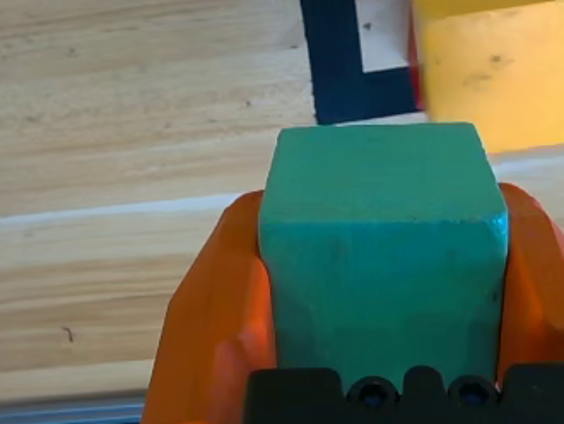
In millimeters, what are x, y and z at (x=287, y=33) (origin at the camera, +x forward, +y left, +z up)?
(245, -2, 66)

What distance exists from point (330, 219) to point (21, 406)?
31.2 centimetres

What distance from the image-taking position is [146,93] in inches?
10.36

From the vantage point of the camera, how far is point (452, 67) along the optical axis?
0.166 metres

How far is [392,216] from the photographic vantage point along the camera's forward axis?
0.358ft

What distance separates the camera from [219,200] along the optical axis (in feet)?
0.949

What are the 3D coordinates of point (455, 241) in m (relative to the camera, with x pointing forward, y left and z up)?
(0.109, -0.028, -0.005)

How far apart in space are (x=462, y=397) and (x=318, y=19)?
0.615 feet

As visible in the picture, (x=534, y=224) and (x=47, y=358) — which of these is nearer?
(x=534, y=224)

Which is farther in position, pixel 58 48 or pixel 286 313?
pixel 58 48

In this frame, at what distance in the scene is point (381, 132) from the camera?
5.14 inches

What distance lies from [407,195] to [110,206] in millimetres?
204

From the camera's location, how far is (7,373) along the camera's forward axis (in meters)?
0.358

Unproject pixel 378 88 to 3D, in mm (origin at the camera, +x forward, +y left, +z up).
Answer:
(255, -37, 48)

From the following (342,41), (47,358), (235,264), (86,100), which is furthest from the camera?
(47,358)

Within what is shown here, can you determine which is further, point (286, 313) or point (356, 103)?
point (356, 103)

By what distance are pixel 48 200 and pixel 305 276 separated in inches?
8.21

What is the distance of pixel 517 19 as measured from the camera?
6.21 inches

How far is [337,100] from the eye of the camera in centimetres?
25.9

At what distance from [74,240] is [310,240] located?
0.714 ft

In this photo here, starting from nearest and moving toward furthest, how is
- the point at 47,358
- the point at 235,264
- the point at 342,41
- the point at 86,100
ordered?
the point at 235,264
the point at 342,41
the point at 86,100
the point at 47,358

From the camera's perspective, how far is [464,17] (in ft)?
0.521

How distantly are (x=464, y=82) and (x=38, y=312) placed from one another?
244 mm
